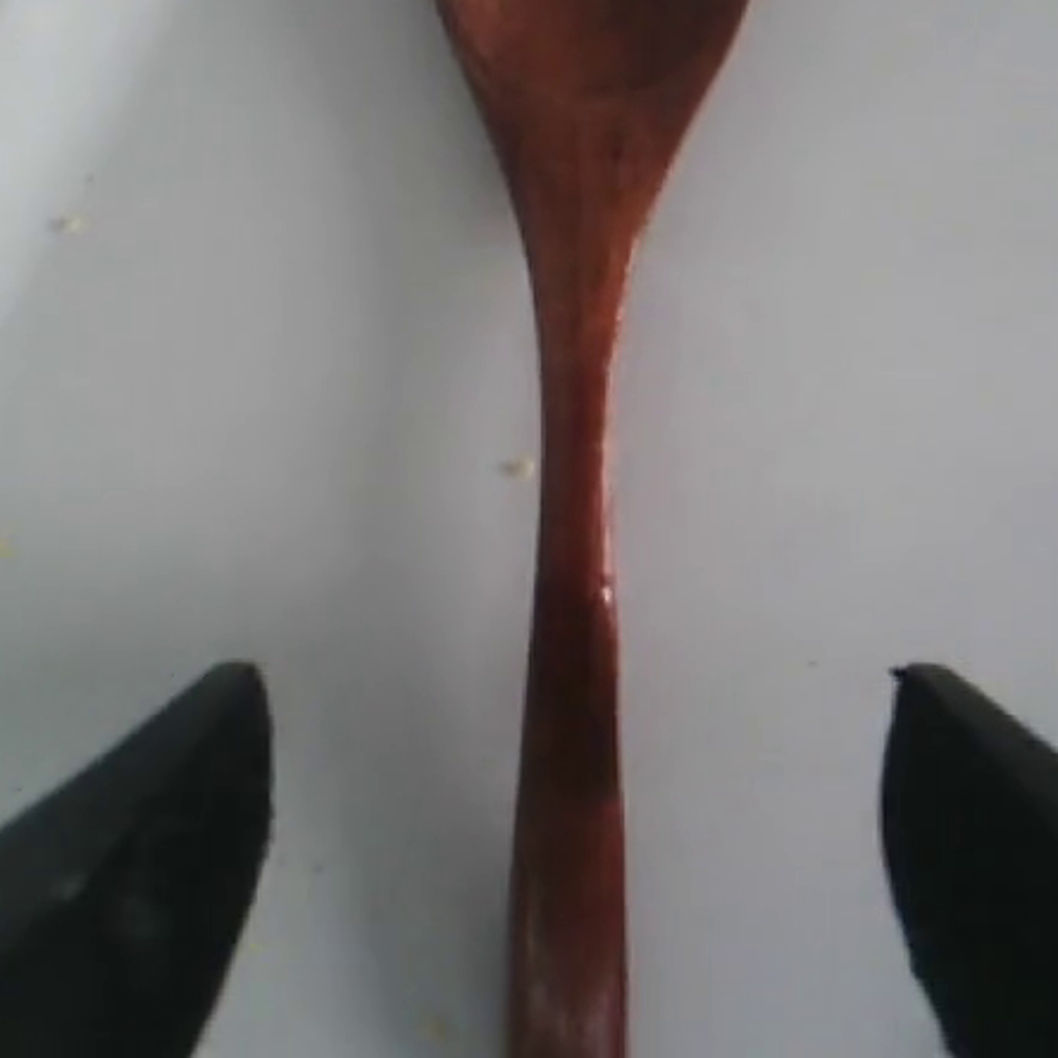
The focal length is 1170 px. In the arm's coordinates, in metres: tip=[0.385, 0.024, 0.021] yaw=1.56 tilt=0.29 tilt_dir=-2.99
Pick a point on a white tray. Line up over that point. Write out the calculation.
White tray: at (1023, 272)
Where the gripper would land: (588, 691)
Gap right in the image: about 0.051 m
Gap up in the image: about 0.052 m
Image right, in the arm's axes = (cos(yaw), sin(yaw)) = (cos(1.56), sin(1.56)) = (0.011, 1.000)
Image up, in the arm's axes = (-sin(yaw), cos(yaw)) = (-1.000, 0.011)
Move = gap right * image right + gap up * image up = 0.051 * (0.011, 1.000) + 0.052 * (-1.000, 0.011) = (-0.051, 0.052) m
Target = tip + move = (0.385, 0.024) + (-0.051, 0.052) = (0.334, 0.076) m
Distance to move = sqrt((-0.051)^2 + 0.052^2) = 0.073 m
Lined up before the move (within 0.02 m)? 0.073 >= 0.02, so no
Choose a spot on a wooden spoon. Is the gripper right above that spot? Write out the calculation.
Wooden spoon: at (575, 513)
Where the gripper would land: (588, 691)
Gap right in the image: about -0.002 m
Gap up in the image: about 0.021 m
Image right, in the arm's axes = (cos(yaw), sin(yaw)) = (cos(1.56), sin(1.56)) = (0.011, 1.000)
Image up, in the arm's axes = (-sin(yaw), cos(yaw)) = (-1.000, 0.011)
Move = gap right * image right + gap up * image up = -0.002 * (0.011, 1.000) + 0.021 * (-1.000, 0.011) = (-0.021, -0.002) m
Target = tip + move = (0.385, 0.024) + (-0.021, -0.002) = (0.364, 0.022) m
Distance to move = sqrt((-0.021)^2 + (-0.002)^2) = 0.021 m
Lined up (within 0.02 m)? 0.021 >= 0.02, so no
